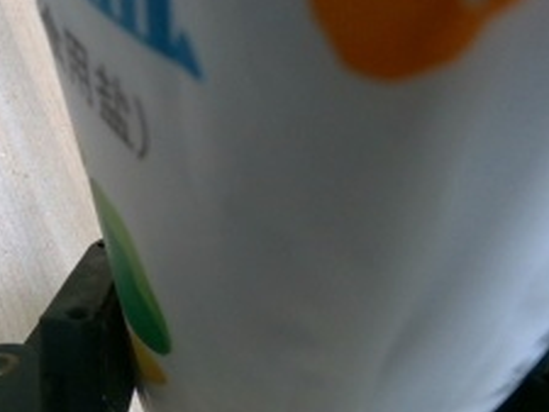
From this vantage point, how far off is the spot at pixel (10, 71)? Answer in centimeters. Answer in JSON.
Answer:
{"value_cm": 17}
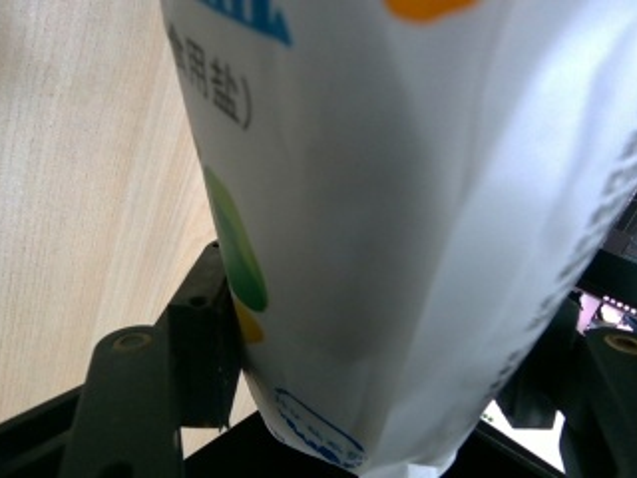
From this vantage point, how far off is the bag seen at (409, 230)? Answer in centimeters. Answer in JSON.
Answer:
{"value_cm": 5}
